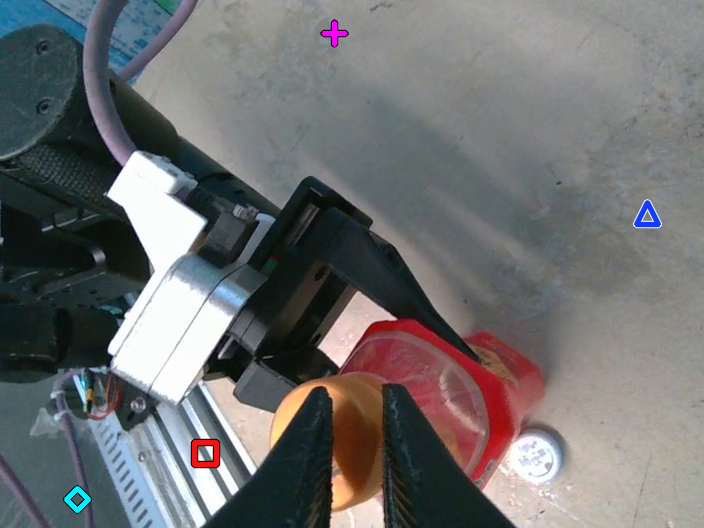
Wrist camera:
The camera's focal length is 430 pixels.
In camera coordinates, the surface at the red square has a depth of 392 millimetres.
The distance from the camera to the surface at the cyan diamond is 455 millimetres.
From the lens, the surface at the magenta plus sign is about 413 millimetres away.
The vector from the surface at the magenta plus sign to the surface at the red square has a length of 414 millimetres.
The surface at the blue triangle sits 270 millimetres from the camera.
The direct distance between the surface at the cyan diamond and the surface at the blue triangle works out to 587 millimetres.
